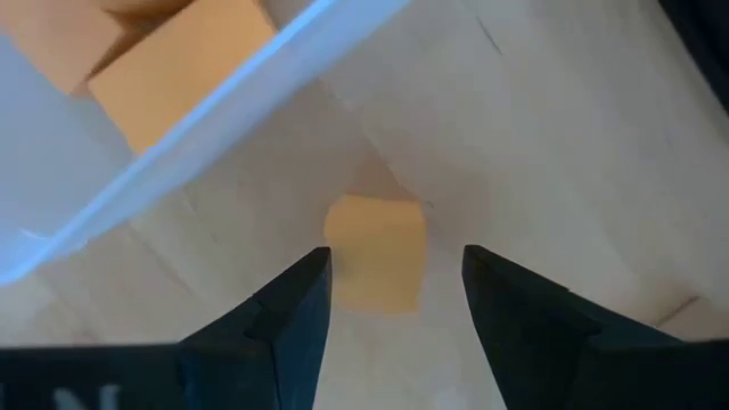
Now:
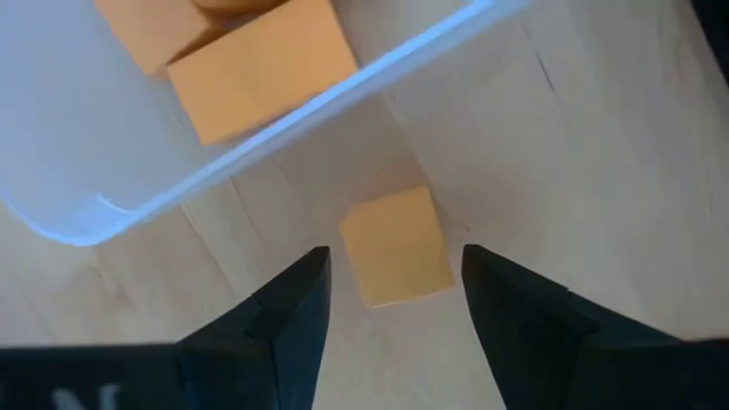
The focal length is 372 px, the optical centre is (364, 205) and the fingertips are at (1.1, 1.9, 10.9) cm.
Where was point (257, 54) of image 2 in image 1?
[181, 52]
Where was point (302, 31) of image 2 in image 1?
[222, 21]
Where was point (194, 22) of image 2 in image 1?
[107, 28]
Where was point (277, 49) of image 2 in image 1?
[200, 44]
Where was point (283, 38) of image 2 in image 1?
[204, 31]
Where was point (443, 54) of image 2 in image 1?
[380, 29]
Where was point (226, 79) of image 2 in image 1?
[152, 84]
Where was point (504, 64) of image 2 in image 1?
[445, 32]
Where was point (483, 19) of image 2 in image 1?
out of view
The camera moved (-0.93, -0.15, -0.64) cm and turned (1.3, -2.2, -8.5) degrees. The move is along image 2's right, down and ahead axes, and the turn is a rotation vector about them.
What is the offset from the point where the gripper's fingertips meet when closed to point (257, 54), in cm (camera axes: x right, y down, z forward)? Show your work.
Match in image 1: (181, 52)
Lens distortion: small
Without the rotation = (181, 52) rotated by (-1.3, 2.2, 8.5) degrees = (223, 41)
Shift in x = 223 - 257 = -34 px
Pixels from centre = 223 - 364 = -141 px
Depth = (focal length · move right - pixels from centre · move ahead) / shift = (372 · (-0.93) - (-141) · (-0.64)) / (-34) = (-345.96 - 90.24) / (-34) = -436.2 / (-34) = 12.8 cm
Right of the camera = (x - centre x) · depth / focal length = (257 - 364) · 12.8 / 372 = -3.7 cm
Down from the camera = (y - centre y) · depth / focal length = (54 - 205) · 12.8 / 372 = -5.2 cm
Offset = (right, down, depth) - fingertips = (-3.7, -5.2, 12.8) - (1.1, 1.9, 10.9) = (-4.8, -7.1, 1.9) cm
If I closed now, would that point be between the fingertips? no
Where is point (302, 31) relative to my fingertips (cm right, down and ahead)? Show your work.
Match in image 1: (222, 21)
Lens distortion: small
Without the rotation = (222, 21) rotated by (-1.3, 2.2, 8.5) degrees = (267, 16)
Shift in x = 267 - 302 = -35 px
Pixels from centre = 267 - 364 = -97 px
Depth = (focal length · move right - pixels from centre · move ahead) / shift = (372 · (-0.93) - (-97) · (-0.64)) / (-35) = (-345.96 - 62.08) / (-35) = -408.04 / (-35) = 11.7 cm
Right of the camera = (x - centre x) · depth / focal length = (302 - 364) · 11.7 / 372 = -1.9 cm
Down from the camera = (y - centre y) · depth / focal length = (31 - 205) · 11.7 / 372 = -5.5 cm
Offset = (right, down, depth) - fingertips = (-1.9, -5.5, 11.7) - (1.1, 1.9, 10.9) = (-3.0, -7.4, 0.8) cm
If I closed now, would that point be between the fingertips? no
